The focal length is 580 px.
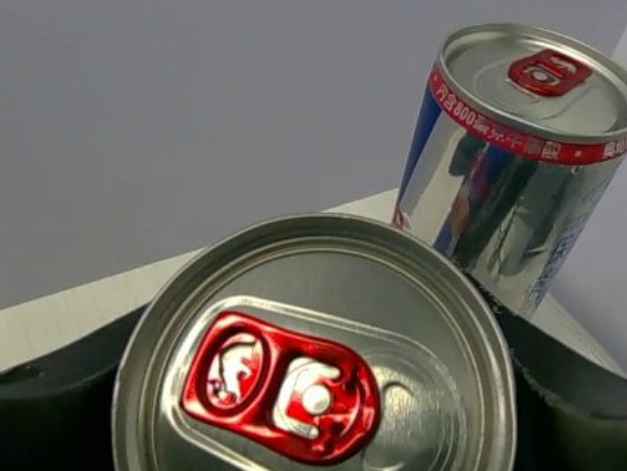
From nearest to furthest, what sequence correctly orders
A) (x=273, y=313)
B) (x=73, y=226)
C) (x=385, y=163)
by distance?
(x=273, y=313)
(x=73, y=226)
(x=385, y=163)

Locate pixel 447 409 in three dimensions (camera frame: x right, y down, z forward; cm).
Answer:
(1.8, 2.4, 7.8)

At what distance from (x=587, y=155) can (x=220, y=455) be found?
0.096 m

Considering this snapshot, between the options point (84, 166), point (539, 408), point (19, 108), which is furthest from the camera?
point (84, 166)

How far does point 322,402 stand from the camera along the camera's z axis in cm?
7.9

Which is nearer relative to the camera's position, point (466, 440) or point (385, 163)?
point (466, 440)

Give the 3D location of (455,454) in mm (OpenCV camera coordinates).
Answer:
(19, 28, 75)

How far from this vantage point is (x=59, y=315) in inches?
17.72

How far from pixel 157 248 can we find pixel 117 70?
157mm

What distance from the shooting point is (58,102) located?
33.9 centimetres

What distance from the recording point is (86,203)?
397 millimetres

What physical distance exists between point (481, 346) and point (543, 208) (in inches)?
2.42

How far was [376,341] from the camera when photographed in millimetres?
84

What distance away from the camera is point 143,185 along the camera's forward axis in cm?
40.8

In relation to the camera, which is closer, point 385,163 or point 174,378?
point 174,378

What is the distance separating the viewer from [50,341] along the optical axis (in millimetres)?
458

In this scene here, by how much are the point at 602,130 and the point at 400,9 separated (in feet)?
1.031

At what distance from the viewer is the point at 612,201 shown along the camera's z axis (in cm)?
62.8

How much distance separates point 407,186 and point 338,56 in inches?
10.94

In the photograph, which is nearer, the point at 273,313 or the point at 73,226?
the point at 273,313

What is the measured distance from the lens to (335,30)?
1.286 feet

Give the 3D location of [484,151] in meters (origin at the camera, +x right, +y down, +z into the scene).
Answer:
(0.039, -0.019, 0.127)

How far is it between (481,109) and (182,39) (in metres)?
0.265
